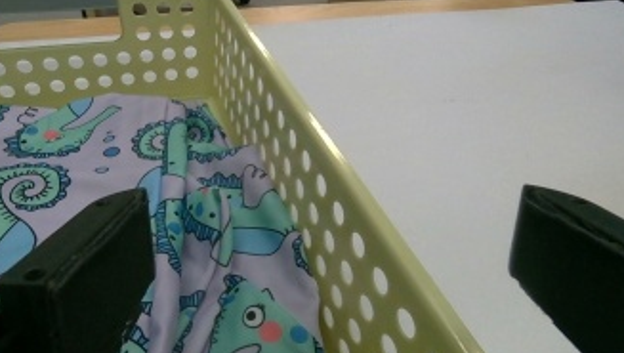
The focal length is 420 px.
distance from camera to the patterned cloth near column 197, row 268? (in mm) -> 178 mm
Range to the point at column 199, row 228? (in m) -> 0.186 m
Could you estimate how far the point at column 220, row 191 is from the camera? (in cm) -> 18.7 cm
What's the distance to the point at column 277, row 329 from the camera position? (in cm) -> 15.5 cm
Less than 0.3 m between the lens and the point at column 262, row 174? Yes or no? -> yes
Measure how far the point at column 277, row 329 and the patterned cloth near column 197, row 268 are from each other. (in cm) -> 4.7 cm
